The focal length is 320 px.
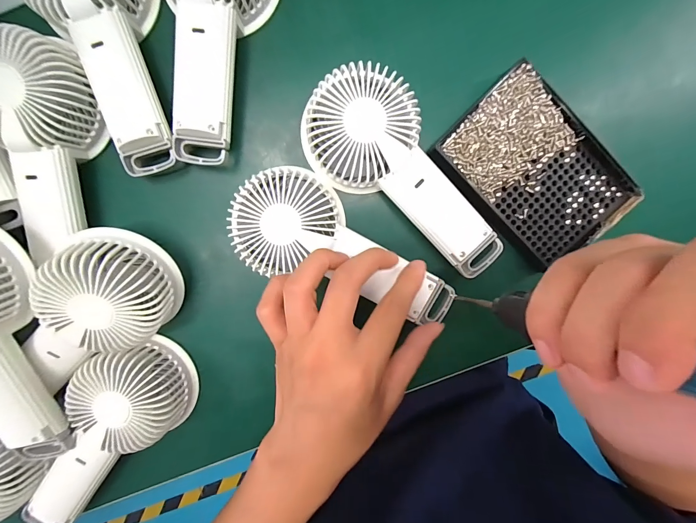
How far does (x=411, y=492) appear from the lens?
24.7cm

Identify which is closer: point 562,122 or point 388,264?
point 388,264

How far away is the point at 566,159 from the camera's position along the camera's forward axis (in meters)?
0.248

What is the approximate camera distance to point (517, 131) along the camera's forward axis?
9.37 inches

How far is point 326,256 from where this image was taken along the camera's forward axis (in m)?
0.202

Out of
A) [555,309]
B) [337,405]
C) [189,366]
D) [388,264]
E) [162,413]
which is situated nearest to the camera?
[555,309]

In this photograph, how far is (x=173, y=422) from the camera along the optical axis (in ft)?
0.845

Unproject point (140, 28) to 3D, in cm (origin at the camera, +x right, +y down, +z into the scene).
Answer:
(-15.6, -17.4, 24.3)

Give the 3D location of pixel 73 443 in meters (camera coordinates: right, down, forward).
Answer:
(-0.207, 0.137, 0.244)

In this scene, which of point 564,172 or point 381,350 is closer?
point 381,350

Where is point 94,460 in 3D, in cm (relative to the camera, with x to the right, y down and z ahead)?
(-19.4, 15.2, 24.7)

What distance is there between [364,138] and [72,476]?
0.335 meters

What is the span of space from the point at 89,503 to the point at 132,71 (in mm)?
338

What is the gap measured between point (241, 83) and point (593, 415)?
0.297 meters

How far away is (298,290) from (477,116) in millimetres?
180

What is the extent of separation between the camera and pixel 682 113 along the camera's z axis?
280mm

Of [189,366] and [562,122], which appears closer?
[562,122]

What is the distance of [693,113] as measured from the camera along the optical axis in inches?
10.88

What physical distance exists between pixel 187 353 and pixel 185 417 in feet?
0.183

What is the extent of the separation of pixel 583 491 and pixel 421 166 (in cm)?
26.0

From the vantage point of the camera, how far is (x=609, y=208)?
0.253m

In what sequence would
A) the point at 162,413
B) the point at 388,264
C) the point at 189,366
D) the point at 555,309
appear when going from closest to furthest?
the point at 555,309
the point at 388,264
the point at 162,413
the point at 189,366

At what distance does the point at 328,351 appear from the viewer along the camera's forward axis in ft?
0.604
